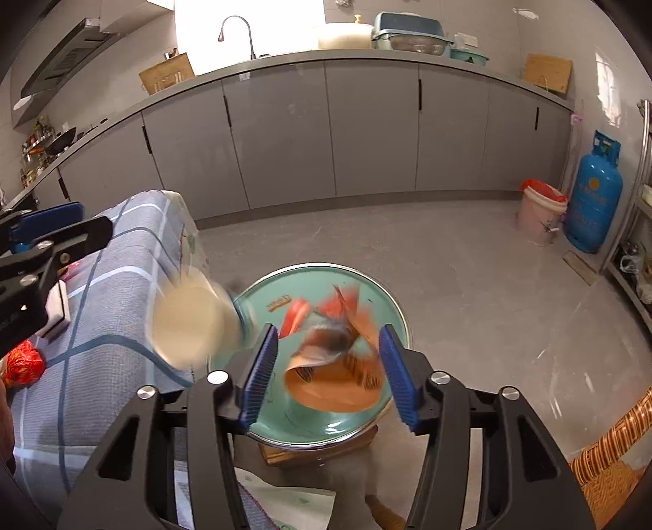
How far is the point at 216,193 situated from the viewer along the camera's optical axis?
1091 millimetres

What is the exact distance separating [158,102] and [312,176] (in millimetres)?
830

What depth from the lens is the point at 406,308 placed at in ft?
2.510

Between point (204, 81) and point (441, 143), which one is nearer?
point (204, 81)

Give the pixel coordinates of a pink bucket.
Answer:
(540, 214)

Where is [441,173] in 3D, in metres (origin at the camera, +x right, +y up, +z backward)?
(0.582, 0.477, -1.120)

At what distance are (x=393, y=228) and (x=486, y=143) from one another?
718 mm

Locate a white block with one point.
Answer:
(57, 306)

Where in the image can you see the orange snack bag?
(334, 367)

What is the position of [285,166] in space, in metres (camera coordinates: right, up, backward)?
(-0.186, 0.451, -1.050)

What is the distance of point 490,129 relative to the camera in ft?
3.095

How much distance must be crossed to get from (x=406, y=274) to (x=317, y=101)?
0.774 metres

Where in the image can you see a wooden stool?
(314, 453)

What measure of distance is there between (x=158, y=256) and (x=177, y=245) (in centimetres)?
12.8

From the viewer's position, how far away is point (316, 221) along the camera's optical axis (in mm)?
1170

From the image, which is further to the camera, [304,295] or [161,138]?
[161,138]

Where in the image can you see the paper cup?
[192,322]

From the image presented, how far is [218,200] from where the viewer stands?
1.121 metres

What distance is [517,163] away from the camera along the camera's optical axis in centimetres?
106.4

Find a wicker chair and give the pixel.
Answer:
[611,444]

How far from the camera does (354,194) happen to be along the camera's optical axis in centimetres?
117.6

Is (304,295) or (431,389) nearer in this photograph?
(431,389)

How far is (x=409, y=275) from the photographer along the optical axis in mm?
869
